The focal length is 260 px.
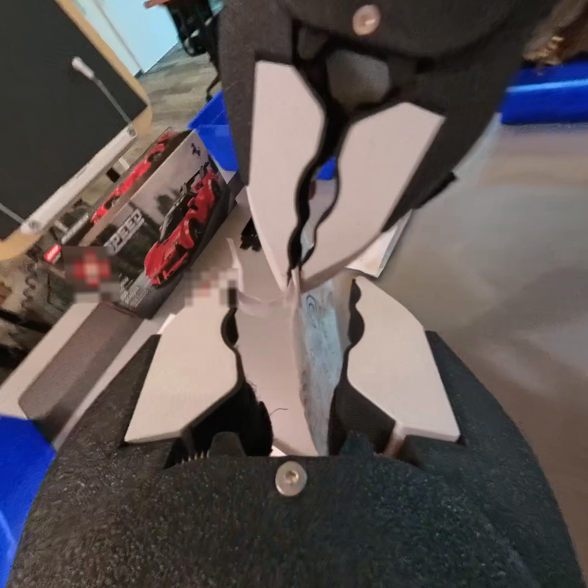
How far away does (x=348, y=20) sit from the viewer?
74 millimetres

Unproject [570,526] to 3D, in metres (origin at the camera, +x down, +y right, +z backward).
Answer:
(0.165, 0.196, -0.183)

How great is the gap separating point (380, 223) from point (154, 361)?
0.310ft

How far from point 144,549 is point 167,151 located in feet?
1.40

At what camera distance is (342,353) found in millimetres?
298

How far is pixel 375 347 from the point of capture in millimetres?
84

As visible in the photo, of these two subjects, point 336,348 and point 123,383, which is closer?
point 123,383

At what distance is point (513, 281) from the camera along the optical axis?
10.85 inches

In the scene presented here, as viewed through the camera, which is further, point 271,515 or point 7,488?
point 7,488

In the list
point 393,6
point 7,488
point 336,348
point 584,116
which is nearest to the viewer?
point 393,6

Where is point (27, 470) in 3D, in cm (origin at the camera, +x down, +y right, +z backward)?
(19.1, -28.6, -27.6)

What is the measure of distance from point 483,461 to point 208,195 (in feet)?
1.51

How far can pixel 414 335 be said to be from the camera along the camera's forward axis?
0.09 meters

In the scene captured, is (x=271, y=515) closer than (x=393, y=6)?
Yes

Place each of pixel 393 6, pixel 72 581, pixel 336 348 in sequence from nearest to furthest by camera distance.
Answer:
pixel 72 581 → pixel 393 6 → pixel 336 348

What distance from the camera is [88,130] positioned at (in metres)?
0.37

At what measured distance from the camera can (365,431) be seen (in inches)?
2.73

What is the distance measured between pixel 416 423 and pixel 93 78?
1.755ft

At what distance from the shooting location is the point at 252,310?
0.35 m

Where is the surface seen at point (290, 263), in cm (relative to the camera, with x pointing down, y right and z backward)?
(-1.4, -0.1, -12.4)

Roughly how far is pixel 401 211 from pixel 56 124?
46.8cm

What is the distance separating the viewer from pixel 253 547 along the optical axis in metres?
0.04

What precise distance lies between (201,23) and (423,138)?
2.72 m
